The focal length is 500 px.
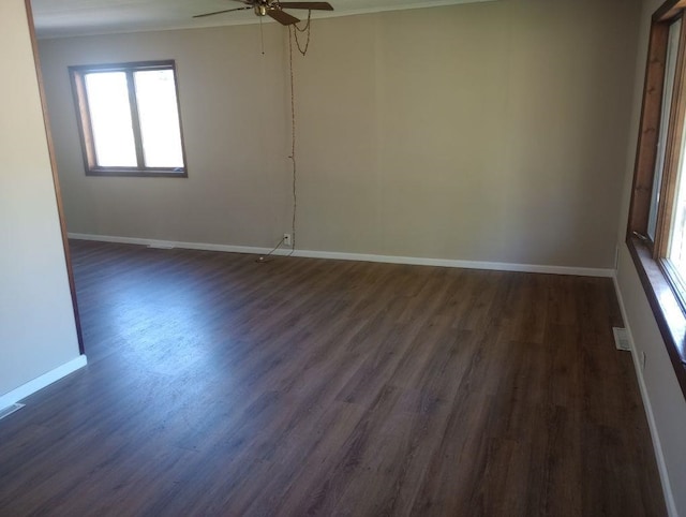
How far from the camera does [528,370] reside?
2977 mm

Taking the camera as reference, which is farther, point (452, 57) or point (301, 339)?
point (452, 57)

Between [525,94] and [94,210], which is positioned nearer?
[525,94]

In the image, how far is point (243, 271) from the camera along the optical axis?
5223 millimetres

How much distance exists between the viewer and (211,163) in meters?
5.87

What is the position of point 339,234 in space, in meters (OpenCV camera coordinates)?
(-0.04, -0.27, 5.52)

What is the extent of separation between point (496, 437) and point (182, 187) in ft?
16.1

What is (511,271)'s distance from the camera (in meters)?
4.88

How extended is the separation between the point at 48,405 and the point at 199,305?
5.35 feet

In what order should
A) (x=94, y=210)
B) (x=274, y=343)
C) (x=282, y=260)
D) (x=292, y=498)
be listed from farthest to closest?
(x=94, y=210) → (x=282, y=260) → (x=274, y=343) → (x=292, y=498)

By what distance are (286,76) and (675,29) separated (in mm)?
3481

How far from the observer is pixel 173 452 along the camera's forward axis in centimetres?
232

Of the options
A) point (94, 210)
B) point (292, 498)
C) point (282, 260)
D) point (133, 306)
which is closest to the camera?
point (292, 498)

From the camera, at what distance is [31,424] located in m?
2.57

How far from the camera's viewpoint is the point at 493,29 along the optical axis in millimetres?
4477

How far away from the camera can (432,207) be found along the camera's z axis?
5059 mm

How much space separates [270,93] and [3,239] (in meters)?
3.36

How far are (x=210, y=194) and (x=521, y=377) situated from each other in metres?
4.29

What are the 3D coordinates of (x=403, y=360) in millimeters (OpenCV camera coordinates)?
(384, 649, 3162)

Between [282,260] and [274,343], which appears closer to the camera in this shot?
[274,343]

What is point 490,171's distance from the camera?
4777 millimetres

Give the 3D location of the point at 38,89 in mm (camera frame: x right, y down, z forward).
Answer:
(-1694, -938, 2771)

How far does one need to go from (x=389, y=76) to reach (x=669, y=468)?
4.03 metres
